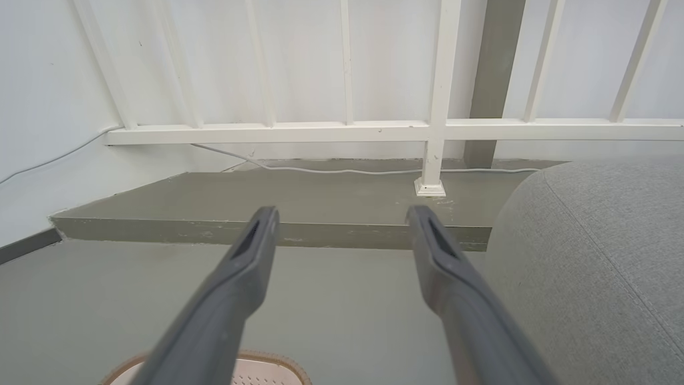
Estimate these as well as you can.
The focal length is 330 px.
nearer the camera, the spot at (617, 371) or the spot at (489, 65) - the spot at (617, 371)
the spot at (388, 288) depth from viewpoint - 0.681 metres
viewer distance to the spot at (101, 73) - 0.769 metres
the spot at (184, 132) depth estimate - 0.812 metres
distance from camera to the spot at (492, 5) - 0.803 metres
